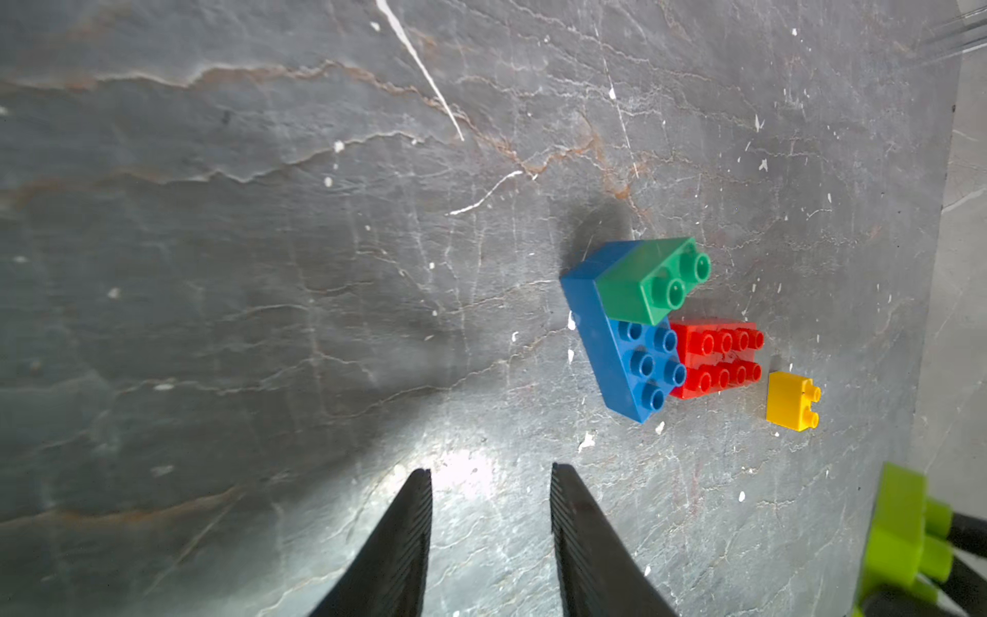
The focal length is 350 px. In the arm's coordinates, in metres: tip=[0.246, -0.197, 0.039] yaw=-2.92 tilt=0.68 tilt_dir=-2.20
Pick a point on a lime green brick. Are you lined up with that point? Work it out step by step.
Lime green brick: at (642, 288)
Where the gripper would land if it went straight down: (449, 447)
Offset right in the picture ~ 0.049 m
Offset up in the picture ~ 0.053 m
Picture right, in the arm's axes = (cos(yaw), sin(yaw)) = (cos(-2.92), sin(-2.92)) = (-0.976, -0.220)
Picture up, in the arm's axes = (-sin(yaw), cos(yaw)) = (0.220, -0.976)
Move = offset right * picture right + offset up * picture up = 0.049 * (-0.976, -0.220) + 0.053 * (0.220, -0.976) = (-0.036, -0.063) m
New position = tip + move = (0.246, -0.197) + (-0.036, -0.063) = (0.210, -0.260) m
Length of the move = sqrt((-0.036)**2 + (-0.063)**2) = 0.073 m
Lined up (within 0.02 m)? 0.073 >= 0.02, so no
